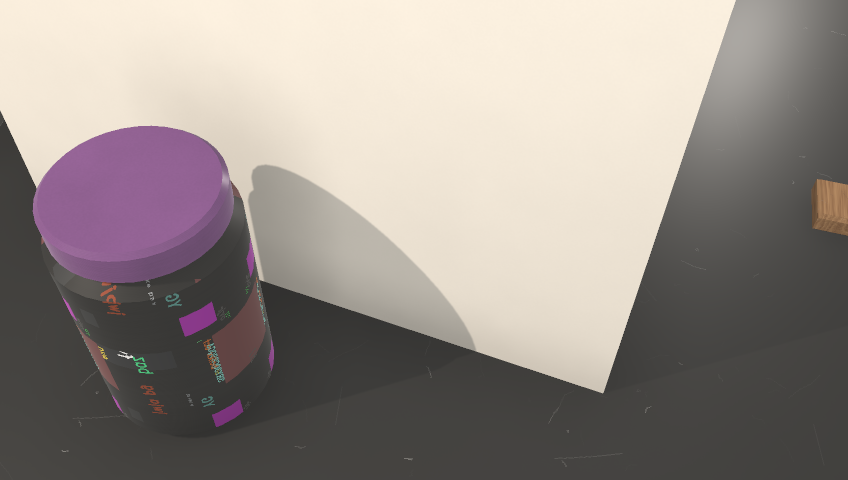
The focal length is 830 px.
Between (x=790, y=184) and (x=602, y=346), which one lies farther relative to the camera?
(x=790, y=184)

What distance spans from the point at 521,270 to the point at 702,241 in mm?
146

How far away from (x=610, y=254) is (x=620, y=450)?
0.10m

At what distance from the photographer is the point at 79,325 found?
30.6 cm

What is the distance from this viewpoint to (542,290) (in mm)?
337

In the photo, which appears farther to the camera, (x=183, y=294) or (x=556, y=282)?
(x=556, y=282)

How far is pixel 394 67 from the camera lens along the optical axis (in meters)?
0.28

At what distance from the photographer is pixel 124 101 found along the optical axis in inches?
13.82

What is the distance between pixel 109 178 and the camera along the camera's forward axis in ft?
0.96

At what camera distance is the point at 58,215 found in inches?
10.99

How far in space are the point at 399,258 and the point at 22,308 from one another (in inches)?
7.37

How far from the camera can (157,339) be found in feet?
0.98

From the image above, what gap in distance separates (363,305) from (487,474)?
0.323ft

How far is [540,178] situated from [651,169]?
40 mm

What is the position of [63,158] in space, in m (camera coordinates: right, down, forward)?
(-0.129, -0.029, 0.298)

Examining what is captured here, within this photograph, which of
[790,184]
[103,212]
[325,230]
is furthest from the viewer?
[790,184]

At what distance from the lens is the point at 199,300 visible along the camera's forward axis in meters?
0.29

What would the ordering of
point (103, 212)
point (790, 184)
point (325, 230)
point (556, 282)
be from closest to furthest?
1. point (103, 212)
2. point (556, 282)
3. point (325, 230)
4. point (790, 184)

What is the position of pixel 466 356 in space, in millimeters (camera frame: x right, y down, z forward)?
(20, 54, 384)

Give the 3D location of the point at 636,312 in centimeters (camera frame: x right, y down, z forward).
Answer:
(10.3, 3.5, 40.2)

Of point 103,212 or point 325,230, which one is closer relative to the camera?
point 103,212

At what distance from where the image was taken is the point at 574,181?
289mm

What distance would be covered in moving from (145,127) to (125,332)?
0.08 metres
